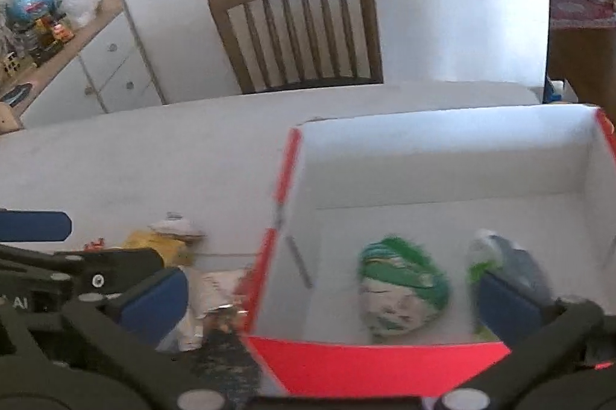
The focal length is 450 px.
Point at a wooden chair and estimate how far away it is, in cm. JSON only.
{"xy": [297, 29], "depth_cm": 123.1}
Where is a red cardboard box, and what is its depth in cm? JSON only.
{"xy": [375, 354], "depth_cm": 23.9}
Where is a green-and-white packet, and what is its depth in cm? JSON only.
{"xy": [402, 291], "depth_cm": 32.2}
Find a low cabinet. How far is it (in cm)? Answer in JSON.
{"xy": [104, 59], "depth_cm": 113.1}
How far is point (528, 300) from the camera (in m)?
0.098
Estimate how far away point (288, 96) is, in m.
0.649
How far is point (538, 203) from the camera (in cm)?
41.4
